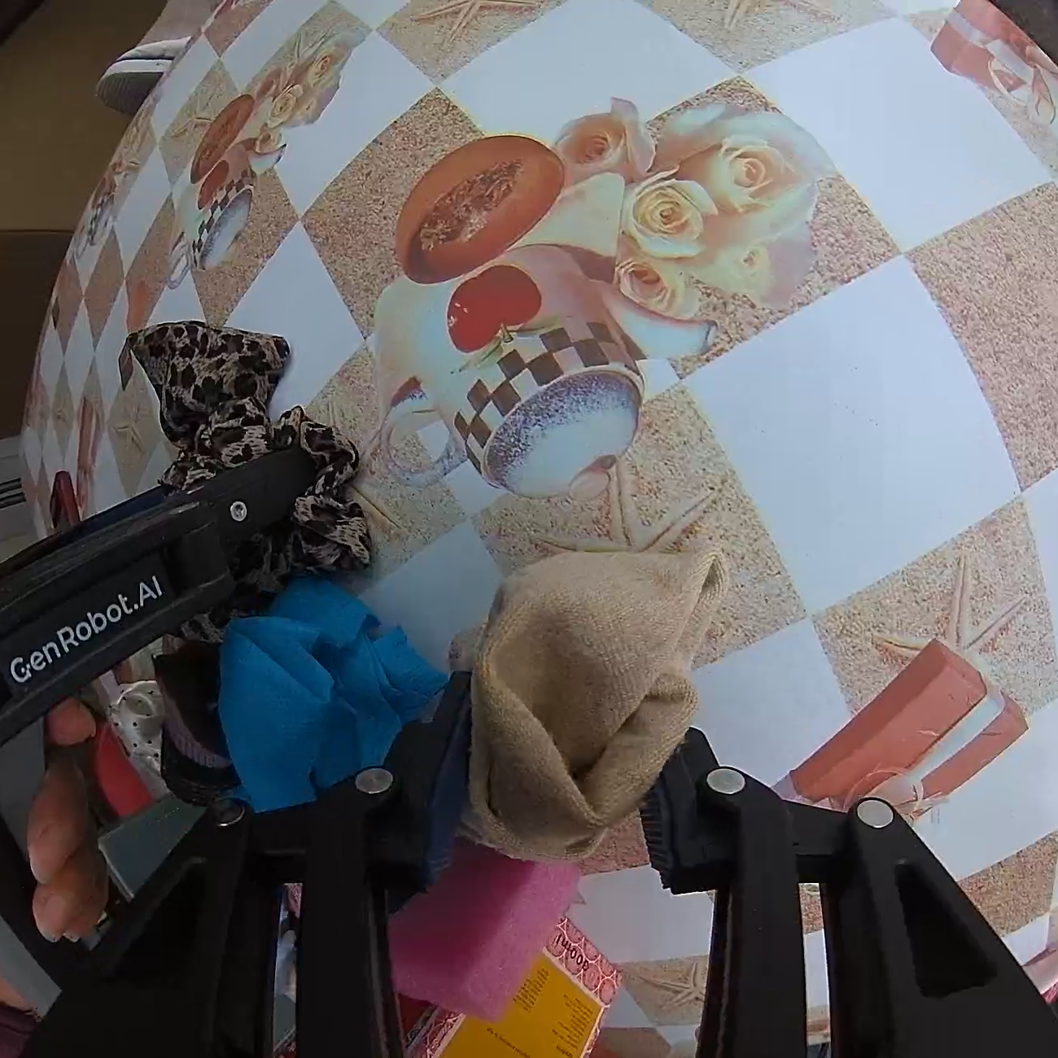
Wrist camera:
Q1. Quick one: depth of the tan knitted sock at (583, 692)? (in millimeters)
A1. Approx. 91 mm

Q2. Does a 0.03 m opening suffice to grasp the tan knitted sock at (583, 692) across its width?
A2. Nope

